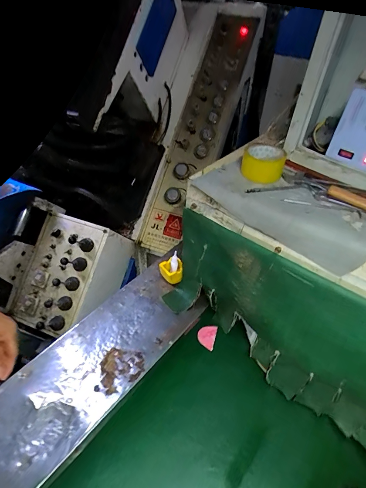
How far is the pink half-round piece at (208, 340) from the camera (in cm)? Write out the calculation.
Opposite edges: (210, 325), (210, 351)
True size: about 7.0 cm
Size in the image = 351 - 325 = 26 px
Focal length: about 300 px
Distance = focal length * true size / size in the image = 300 * 7.0 / 26 = 80.8 cm
